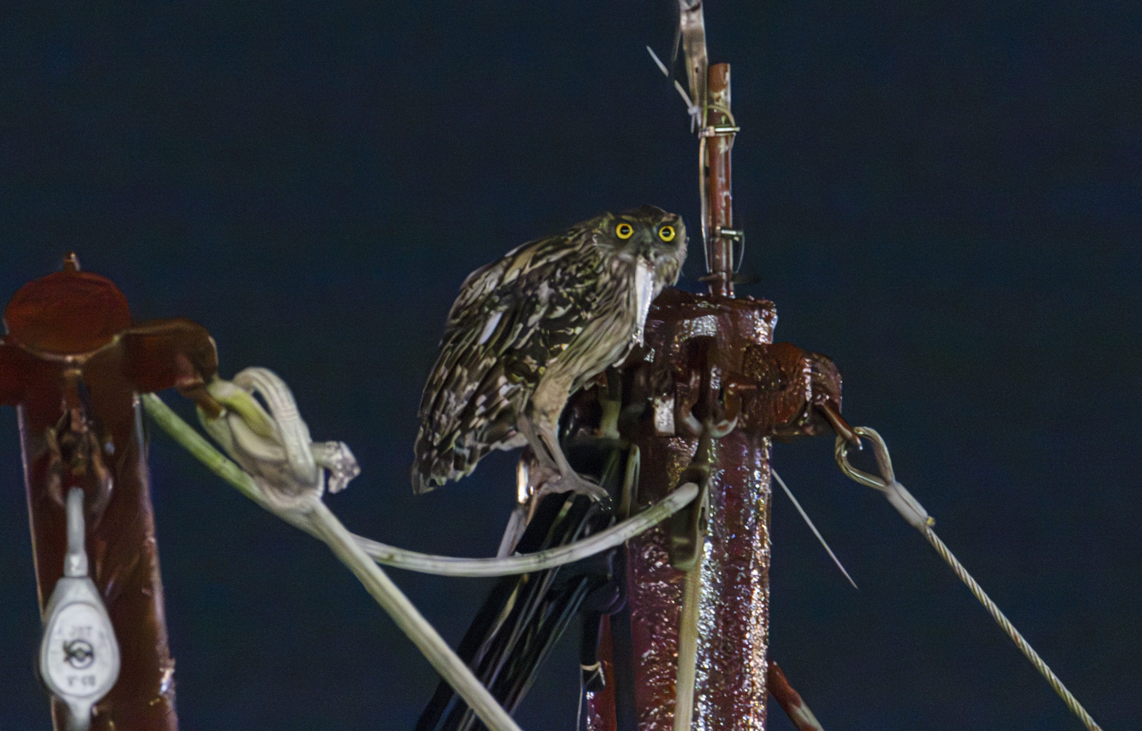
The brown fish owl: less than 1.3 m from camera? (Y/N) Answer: N
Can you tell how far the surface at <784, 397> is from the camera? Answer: 2.81 m
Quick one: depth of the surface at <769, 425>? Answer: 2.84 m
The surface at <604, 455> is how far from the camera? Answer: 2.83 m
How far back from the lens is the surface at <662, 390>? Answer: 2.81 m
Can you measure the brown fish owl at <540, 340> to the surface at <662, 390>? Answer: 0.25 m
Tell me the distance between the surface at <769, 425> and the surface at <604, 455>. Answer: 0.22 m
